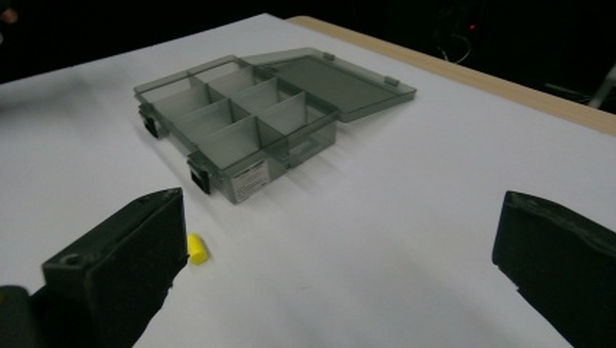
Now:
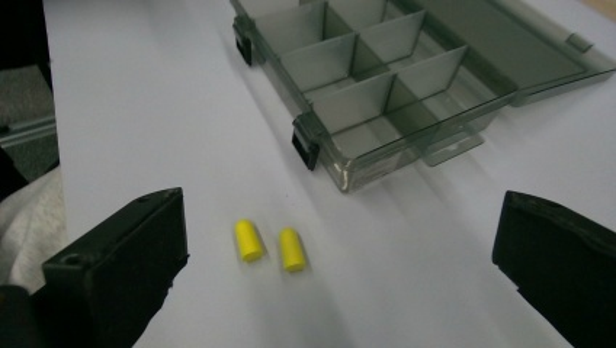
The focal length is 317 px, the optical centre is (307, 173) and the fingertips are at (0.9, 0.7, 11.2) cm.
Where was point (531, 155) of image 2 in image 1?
[368, 152]
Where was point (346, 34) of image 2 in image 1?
[221, 100]
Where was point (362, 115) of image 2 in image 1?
[243, 151]
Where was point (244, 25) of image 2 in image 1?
[146, 109]
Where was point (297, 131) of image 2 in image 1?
[191, 167]
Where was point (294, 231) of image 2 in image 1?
[198, 237]
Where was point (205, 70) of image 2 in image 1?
[121, 148]
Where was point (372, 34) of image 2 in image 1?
[242, 97]
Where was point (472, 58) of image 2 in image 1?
[312, 99]
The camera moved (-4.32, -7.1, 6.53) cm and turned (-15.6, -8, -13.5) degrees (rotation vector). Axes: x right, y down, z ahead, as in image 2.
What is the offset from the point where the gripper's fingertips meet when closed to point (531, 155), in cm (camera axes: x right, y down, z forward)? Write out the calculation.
Same point in image 1: (368, 152)
Lens distortion: small
Corrected for the turn = (368, 152) rotated by (15.6, 8, 13.5) degrees = (434, 82)
Parallax in x = 434 - 531 = -97 px
Pixels from centre = 434 - 307 = 127 px
Depth = (focal length * move right - pixels from centre * move ahead) / parallax = (317 * (-4.32) - 127 * 6.53) / (-97) = (-1369.44 - 829.31) / (-97) = -2198.75 / (-97) = 22.7 cm
Right of the camera ≈ 16.2 cm
Down from the camera ≈ -1.3 cm
Offset = (right, down, depth) - fingertips = (16.2, -1.3, 22.7) - (0.9, 0.7, 11.2) = (15.3, -2.0, 11.5) cm
If I closed now, would that point be between the fingertips? no
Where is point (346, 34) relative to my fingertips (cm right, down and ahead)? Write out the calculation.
Same point in image 1: (221, 100)
Lens distortion: small
Corrected for the turn = (221, 100) rotated by (15.6, 8, 13.5) degrees = (292, -11)
Parallax in x = 292 - 346 = -54 px
Pixels from centre = 292 - 307 = -15 px
Depth = (focal length * move right - pixels from centre * move ahead) / parallax = (317 * (-4.32) - (-15) * 6.53) / (-54) = (-1369.44 - (-97.95)) / (-54) = -1271.49 / (-54) = 23.5 cm
Right of the camera = (x - centre x) * depth / focal length = (346 - 307) * 23.5 / 317 = 2.9 cm
Down from the camera = (y - centre y) * depth / focal length = (34 - 173) * 23.5 / 317 = -10.3 cm
Offset = (right, down, depth) - fingertips = (2.9, -10.3, 23.5) - (0.9, 0.7, 11.2) = (2.0, -11.0, 12.3) cm
If I closed now, would that point be between the fingertips? no
